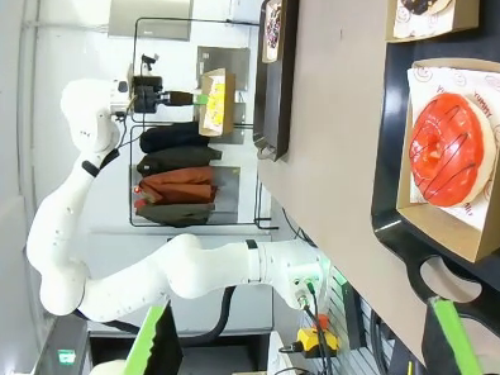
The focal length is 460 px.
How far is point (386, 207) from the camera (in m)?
0.500
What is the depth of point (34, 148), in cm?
395.5
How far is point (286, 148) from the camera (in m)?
0.978
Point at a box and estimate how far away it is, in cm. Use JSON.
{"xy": [472, 243], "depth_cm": 33.5}
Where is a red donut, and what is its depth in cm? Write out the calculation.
Pixel: (453, 148)
Endpoints: (452, 94), (452, 205)
Size in the image = 205 - 94 = 111 px
Actual size ~ 9.0 cm
Distance from the camera = focal length * actual size / size in the image = 460 * 9.0 / 111 = 37.3 cm
